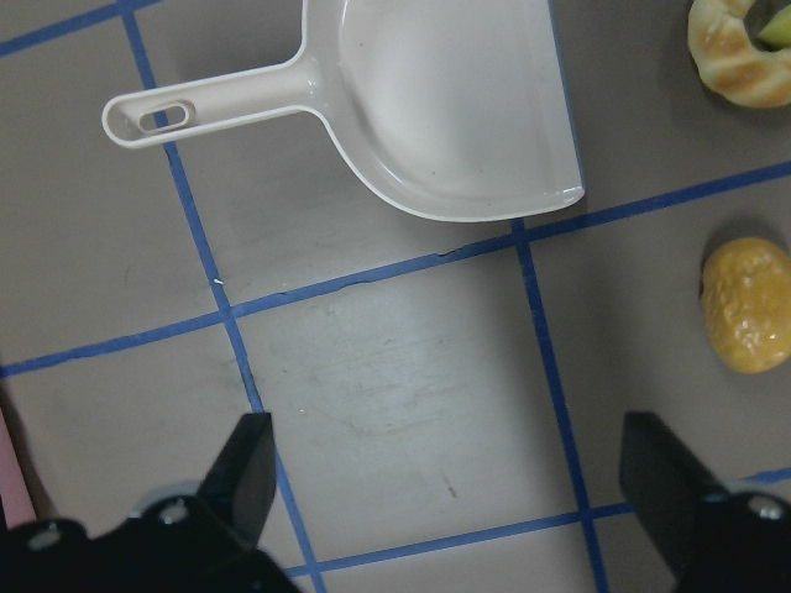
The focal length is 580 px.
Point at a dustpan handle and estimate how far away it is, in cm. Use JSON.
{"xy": [199, 98], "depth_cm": 35.2}
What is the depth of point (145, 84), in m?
0.429
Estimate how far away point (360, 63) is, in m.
0.414
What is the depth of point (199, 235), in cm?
44.9
